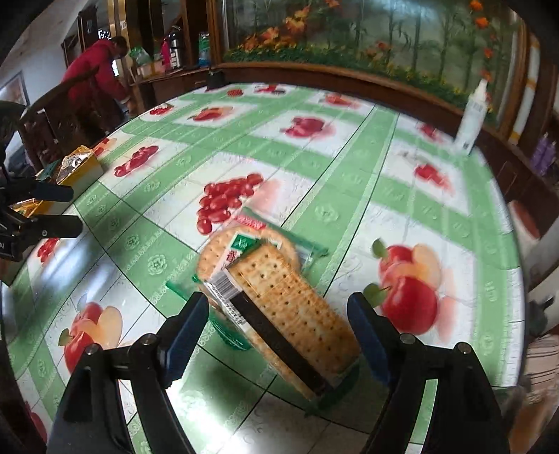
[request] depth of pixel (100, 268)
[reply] 15.9 cm.
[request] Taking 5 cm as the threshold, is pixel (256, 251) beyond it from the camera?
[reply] Yes.
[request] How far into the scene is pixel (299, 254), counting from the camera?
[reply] 17.0 cm.
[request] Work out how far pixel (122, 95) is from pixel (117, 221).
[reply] 142.9 cm.
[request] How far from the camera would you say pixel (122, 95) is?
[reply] 95.9 cm.
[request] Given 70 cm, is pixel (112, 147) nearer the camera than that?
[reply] Yes.
